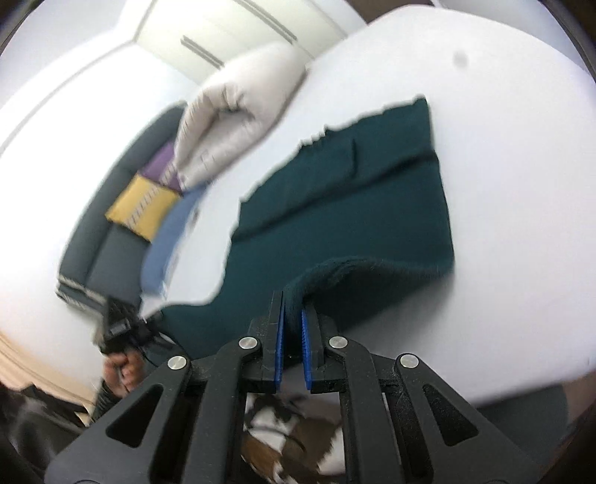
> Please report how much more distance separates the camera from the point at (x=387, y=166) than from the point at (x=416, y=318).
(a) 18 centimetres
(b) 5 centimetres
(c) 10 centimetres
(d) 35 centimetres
c
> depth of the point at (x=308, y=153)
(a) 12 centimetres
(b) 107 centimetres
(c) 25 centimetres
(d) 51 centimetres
d
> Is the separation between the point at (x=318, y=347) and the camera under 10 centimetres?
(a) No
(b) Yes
b
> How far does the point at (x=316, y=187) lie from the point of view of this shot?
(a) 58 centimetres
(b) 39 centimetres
b
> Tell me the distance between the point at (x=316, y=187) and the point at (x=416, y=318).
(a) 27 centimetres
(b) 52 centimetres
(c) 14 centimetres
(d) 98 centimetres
a
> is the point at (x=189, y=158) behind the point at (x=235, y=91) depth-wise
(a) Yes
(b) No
a
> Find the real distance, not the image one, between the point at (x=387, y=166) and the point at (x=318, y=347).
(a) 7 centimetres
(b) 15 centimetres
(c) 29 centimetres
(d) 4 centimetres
c
